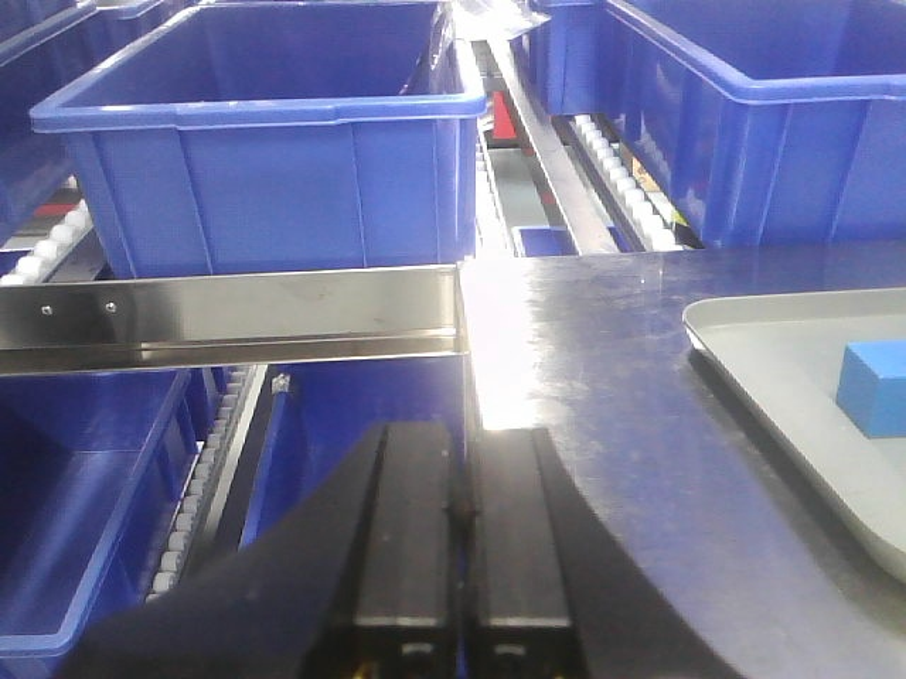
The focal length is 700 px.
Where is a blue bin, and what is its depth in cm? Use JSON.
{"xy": [269, 149], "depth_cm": 55.9}
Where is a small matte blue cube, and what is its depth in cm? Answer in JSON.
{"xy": [872, 375], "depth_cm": 34.2}
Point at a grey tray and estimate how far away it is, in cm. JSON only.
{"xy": [775, 345], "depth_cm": 43.9}
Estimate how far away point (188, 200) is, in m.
0.585
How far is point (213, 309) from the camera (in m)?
0.636
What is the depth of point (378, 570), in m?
0.084
